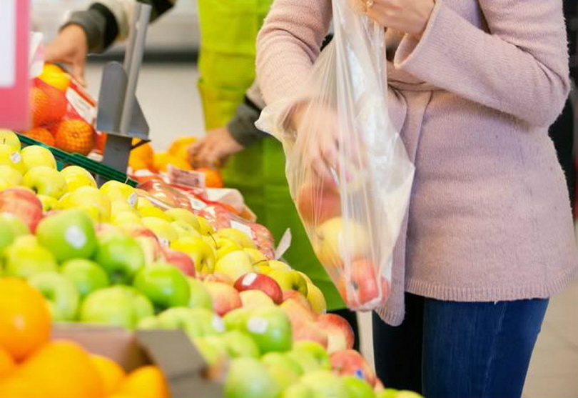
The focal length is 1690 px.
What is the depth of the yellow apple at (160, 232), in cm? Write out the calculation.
Opposite edges: (142, 217), (169, 244)
Real span ≈ 5.8 cm
Span in the image = sqrt((169 - 142)^2 + (244 - 217)^2) = 38 px
Depth = focal length * real span / span in the image = 1690 * 5.8 / 38 = 257.9 cm
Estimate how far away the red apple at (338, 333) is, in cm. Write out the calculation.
Opposite edges: (329, 313), (343, 348)
Real span ≈ 5.4 cm
Span in the image = sqrt((343 - 329)^2 + (348 - 313)^2) = 38 px
Depth = focal length * real span / span in the image = 1690 * 5.4 / 38 = 240.2 cm
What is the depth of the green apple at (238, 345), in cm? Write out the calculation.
Opposite edges: (221, 334), (258, 357)
Real span ≈ 5.4 cm
Span in the image = sqrt((258 - 221)^2 + (357 - 334)^2) = 44 px
Depth = focal length * real span / span in the image = 1690 * 5.4 / 44 = 207.4 cm
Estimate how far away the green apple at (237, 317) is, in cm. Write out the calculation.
Opposite edges: (222, 318), (252, 310)
Real span ≈ 4.1 cm
Span in the image = sqrt((252 - 222)^2 + (318 - 310)^2) = 31 px
Depth = focal length * real span / span in the image = 1690 * 4.1 / 31 = 223.5 cm
